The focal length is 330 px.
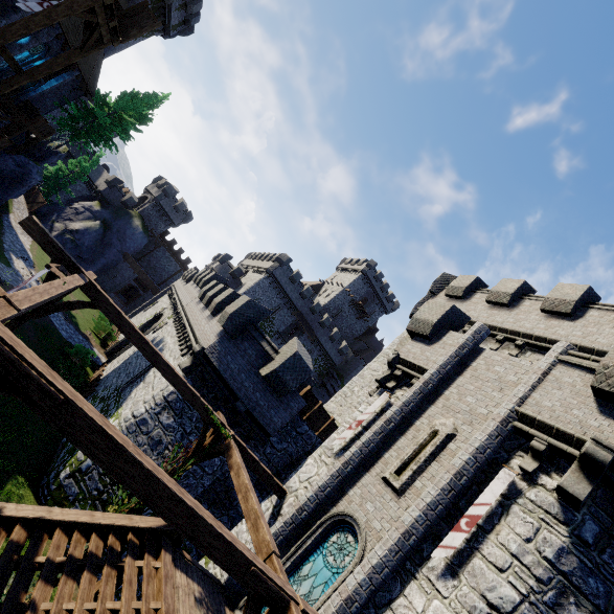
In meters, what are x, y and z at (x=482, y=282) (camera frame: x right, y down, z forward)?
(11.08, -1.55, 21.11)

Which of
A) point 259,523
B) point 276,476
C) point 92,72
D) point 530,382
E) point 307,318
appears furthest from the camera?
point 307,318

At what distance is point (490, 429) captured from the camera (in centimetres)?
925

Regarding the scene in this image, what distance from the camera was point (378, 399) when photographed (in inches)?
510

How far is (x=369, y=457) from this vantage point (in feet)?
37.1

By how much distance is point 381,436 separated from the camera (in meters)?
11.3

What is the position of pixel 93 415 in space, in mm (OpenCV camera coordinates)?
(-2549, 1292, 4033)

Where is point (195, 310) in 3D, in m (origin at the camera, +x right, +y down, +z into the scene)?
(-7.75, 0.18, 23.16)

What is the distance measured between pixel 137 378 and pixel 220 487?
306 inches

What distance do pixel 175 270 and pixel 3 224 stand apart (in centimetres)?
2736

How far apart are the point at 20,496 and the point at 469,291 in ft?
78.1

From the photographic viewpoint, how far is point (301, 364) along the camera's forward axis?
14.5 m

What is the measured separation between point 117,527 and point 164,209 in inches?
2069

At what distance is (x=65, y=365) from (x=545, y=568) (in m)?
24.4

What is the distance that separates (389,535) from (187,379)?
10.5 meters

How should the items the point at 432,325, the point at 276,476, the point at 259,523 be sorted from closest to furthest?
the point at 259,523 < the point at 432,325 < the point at 276,476

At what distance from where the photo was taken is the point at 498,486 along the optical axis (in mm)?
8329

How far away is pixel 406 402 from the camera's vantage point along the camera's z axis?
1170cm

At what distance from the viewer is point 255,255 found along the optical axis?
6190 cm

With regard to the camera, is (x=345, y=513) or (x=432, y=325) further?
(x=432, y=325)

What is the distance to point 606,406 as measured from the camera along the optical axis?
8.28m

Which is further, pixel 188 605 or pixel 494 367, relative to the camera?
pixel 494 367
